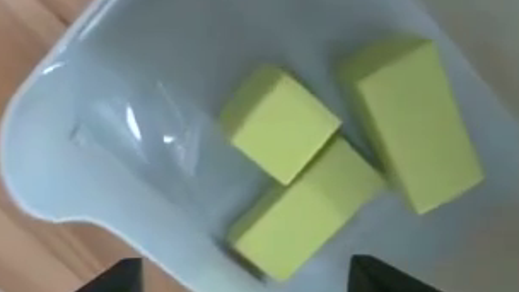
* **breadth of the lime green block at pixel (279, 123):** 3.7 cm.
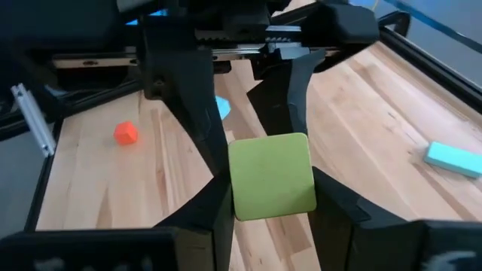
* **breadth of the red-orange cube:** 4.0 cm.
